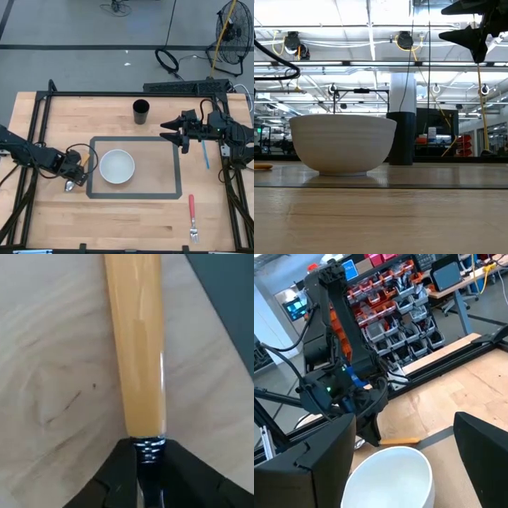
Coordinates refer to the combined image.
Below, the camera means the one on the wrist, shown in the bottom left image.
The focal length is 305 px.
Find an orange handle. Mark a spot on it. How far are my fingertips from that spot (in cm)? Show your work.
Where the fingertips would meet: at (146, 450), depth ≈ 11.0 cm
Orange handle: at (132, 320), depth ≈ 9.5 cm
Forward = object depth - fingertip depth = 9.5 - 11.0 = -1.5 cm
Right of the fingertips ≈ -0.5 cm
Down from the fingertips ≈ -4.3 cm
Distance = √(forward² + right² + down²) = √((-1.5)² + (-0.5)² + (-4.3)²) = 4.6 cm
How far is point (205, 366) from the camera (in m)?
0.11
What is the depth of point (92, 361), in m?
0.10
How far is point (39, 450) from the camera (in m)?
0.11
